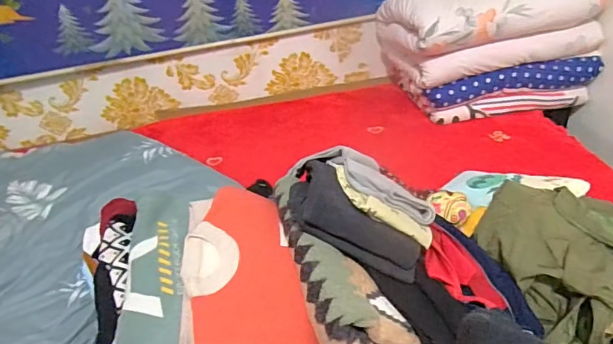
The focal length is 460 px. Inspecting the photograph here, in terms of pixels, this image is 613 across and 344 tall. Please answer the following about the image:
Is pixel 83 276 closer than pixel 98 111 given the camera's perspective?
Yes

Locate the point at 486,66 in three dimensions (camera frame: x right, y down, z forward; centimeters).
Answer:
(64.0, -37.3, 162.4)

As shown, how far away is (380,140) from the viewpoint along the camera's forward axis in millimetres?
1629

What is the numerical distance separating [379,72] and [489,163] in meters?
0.792

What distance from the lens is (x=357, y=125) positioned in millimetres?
1763

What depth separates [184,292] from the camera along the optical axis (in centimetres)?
84.0

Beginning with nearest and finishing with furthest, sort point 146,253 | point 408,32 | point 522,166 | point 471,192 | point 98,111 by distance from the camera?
point 146,253
point 471,192
point 522,166
point 408,32
point 98,111

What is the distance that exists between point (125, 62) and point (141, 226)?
109.0 cm

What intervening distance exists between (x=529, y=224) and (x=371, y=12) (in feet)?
4.285

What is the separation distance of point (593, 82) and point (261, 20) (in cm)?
131.4

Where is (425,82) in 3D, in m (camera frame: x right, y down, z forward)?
(0.425, -0.317, 1.631)

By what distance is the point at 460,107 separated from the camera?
1664mm

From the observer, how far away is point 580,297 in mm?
846

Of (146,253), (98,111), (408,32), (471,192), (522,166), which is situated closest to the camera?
(146,253)

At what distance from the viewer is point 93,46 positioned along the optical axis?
5.835 ft

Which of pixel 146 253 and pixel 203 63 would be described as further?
pixel 203 63

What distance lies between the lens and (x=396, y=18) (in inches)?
66.96

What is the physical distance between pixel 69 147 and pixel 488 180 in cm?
146.3

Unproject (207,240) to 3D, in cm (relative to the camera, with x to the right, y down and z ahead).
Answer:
(-19.3, 13.5, 91.4)

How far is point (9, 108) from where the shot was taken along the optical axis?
6.116 ft

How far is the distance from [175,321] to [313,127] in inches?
44.55

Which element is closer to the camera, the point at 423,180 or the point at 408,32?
the point at 423,180

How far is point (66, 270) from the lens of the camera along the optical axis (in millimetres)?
1199
